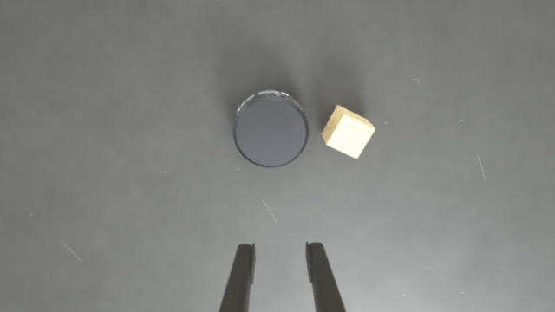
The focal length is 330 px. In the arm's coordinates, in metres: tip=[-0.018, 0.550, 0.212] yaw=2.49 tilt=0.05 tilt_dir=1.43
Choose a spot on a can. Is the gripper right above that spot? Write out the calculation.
Can: pixel (270, 129)
Going straight down, the gripper lands at: (272, 114)
Offset right in the image ≈ -0.002 m
Offset up in the image ≈ -0.017 m
Image right, in the arm's axes = (cos(yaw), sin(yaw)) = (cos(2.49), sin(2.49)) = (-0.795, 0.606)
Image up, in the arm's axes = (-sin(yaw), cos(yaw)) = (-0.606, -0.795)
Move = offset right × image right + offset up × image up = -0.002 × (-0.795, 0.606) + (-0.017) × (-0.606, -0.795) = (0.012, 0.012) m
Target = tip + move = (-0.018, 0.550) + (0.012, 0.012) = (-0.006, 0.562) m
Length of the move = √(0.012² + 0.012²) = 0.017 m
Lined up (within 0.02 m)? 0.017 < 0.02, so yes
